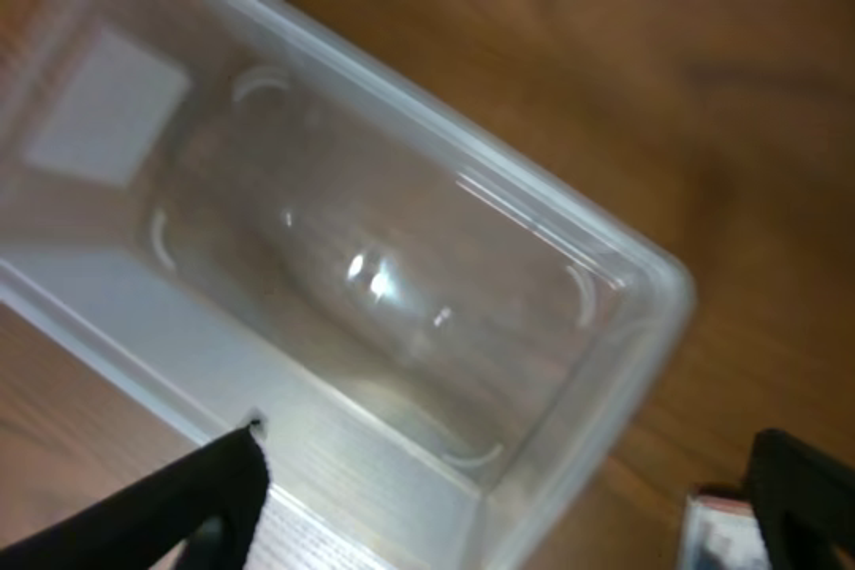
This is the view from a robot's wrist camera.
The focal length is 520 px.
Question: How far ahead of your fingertips is the container at 293,254, counting only the way the gripper faces?
Answer: 9.6 inches

Question: How far left or right should I steer the arm to line up with the container at 293,254?
Answer: Left by 5.5 inches

